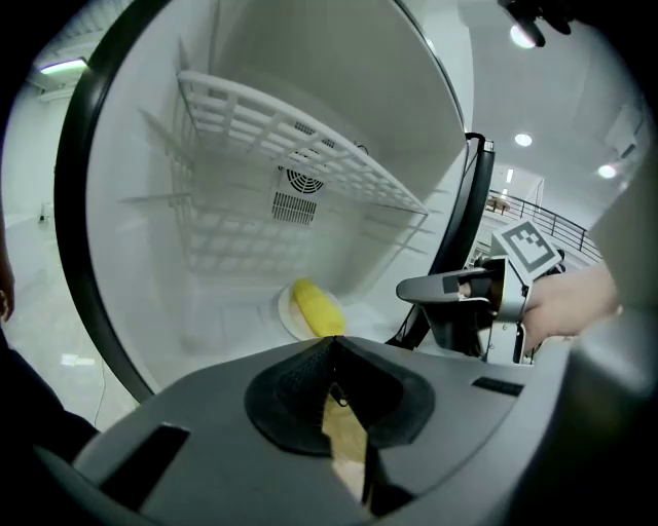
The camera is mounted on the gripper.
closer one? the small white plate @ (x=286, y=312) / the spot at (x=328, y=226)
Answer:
The small white plate @ (x=286, y=312).
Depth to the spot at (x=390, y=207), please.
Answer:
32.0 cm.
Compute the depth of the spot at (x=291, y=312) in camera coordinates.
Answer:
27.5 cm.
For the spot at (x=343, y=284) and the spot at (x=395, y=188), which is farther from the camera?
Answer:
The spot at (x=343, y=284).
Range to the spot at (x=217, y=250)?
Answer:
22.6 cm.
